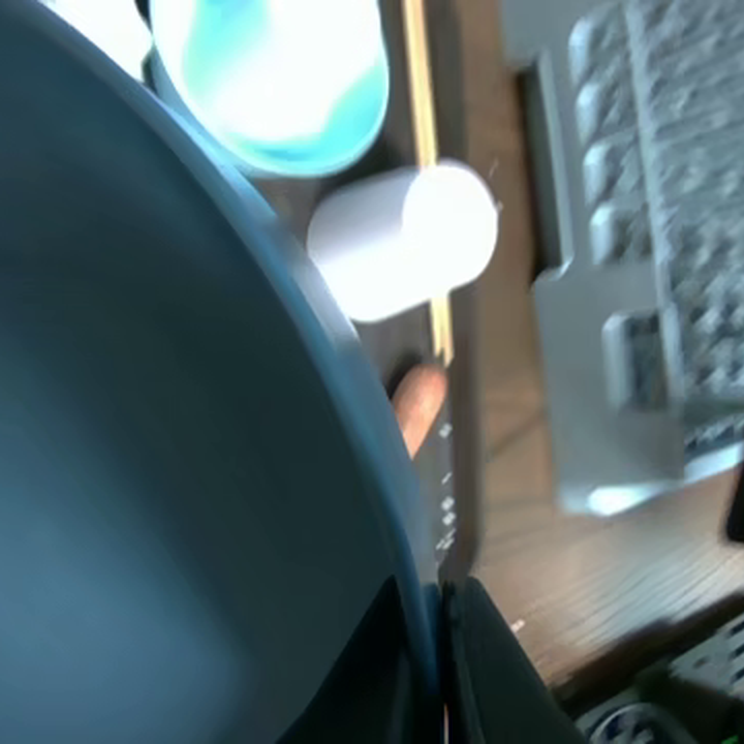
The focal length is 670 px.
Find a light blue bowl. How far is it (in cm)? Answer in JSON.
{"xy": [275, 63], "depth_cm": 28.2}
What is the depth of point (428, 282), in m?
0.33
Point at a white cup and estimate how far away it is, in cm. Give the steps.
Location: (404, 228)
Endpoints: (380, 176), (431, 298)
Apparent size = sqrt((431 - 380)**2 + (298 - 176)**2) = 132 px
True size ~ 6.6 cm
Distance from the camera = focal length * true size / apparent size = 670 * 6.6 / 132 = 33.5 cm
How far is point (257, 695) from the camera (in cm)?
12.5
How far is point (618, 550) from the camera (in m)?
0.53
